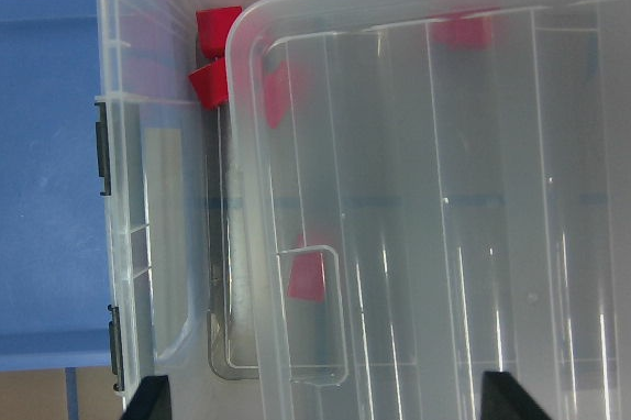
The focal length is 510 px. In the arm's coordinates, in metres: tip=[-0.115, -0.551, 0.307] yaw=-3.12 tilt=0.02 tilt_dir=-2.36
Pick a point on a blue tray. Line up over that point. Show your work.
Blue tray: pixel (20, 291)
Going straight down, the gripper lands at: (294, 231)
Error right in the picture ≈ -0.255 m
Error up in the picture ≈ -0.053 m
Picture right, in the arm's axes = (cos(yaw), sin(yaw)) = (cos(-3.12), sin(-3.12)) = (-1.000, -0.022)
Picture up, in the arm's axes = (-sin(yaw), cos(yaw)) = (0.022, -1.000)
Move = error right × picture right + error up × picture up = -0.255 × (-1.000, -0.022) + (-0.053) × (0.022, -1.000) = (0.254, 0.059) m
New position = tip + move = (-0.115, -0.551) + (0.254, 0.059) = (0.139, -0.492) m
Distance to move = √(0.254² + 0.059²) = 0.261 m
Lined up already (within 0.02 m)? 0.261 ≥ 0.02, so no
